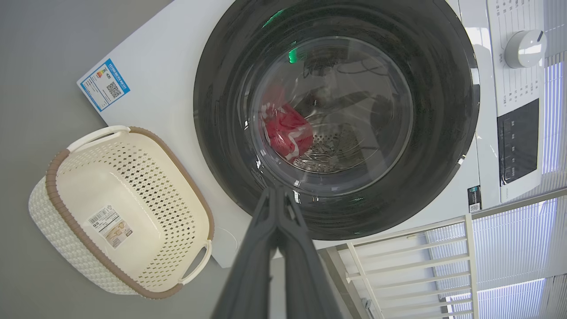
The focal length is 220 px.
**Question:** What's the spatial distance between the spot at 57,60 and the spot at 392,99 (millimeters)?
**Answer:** 672

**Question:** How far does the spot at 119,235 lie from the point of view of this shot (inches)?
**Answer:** 16.6

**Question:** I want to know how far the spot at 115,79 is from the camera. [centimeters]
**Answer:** 40.7

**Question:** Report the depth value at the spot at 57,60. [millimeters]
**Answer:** 423

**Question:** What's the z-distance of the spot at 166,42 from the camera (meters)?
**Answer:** 0.359

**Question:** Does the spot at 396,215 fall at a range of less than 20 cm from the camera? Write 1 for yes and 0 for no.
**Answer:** 0

